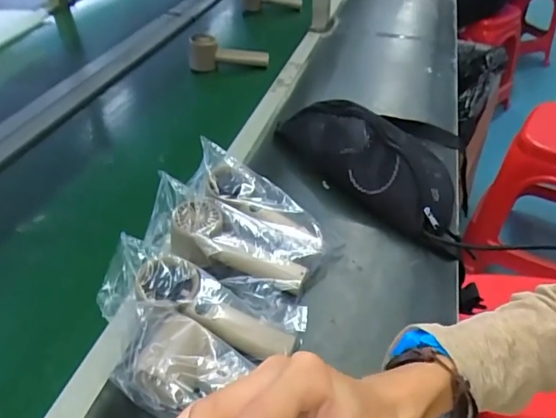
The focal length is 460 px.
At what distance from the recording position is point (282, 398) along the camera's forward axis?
0.662 ft

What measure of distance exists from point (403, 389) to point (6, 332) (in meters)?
0.388

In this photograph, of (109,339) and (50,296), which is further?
(50,296)

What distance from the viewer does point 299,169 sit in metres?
0.649

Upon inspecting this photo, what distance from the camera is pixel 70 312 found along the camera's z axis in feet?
1.574

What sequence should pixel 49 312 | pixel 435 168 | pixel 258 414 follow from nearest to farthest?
pixel 258 414
pixel 49 312
pixel 435 168

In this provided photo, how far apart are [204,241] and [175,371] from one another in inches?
5.94

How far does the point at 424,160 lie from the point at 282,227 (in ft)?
0.769

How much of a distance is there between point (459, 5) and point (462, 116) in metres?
0.876

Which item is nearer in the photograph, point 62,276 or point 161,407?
point 161,407

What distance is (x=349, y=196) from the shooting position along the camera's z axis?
61.2cm

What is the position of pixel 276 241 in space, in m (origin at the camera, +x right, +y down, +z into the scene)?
(-0.002, 0.036, 0.507)

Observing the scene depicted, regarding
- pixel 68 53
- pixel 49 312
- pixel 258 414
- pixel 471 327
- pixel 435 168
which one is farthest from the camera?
pixel 68 53

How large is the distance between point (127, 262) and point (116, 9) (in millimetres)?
1284

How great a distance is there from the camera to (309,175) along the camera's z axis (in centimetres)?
64.2

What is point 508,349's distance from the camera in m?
0.326

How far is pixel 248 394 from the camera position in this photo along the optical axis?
0.729 ft

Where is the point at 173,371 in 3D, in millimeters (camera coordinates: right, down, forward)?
(-82, 127, 360)

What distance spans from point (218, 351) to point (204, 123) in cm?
70.3

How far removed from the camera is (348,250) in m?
0.540

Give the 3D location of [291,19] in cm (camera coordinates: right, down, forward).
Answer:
(3.5, -48.9, 118.9)

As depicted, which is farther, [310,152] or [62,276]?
[310,152]

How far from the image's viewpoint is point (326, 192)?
629 millimetres
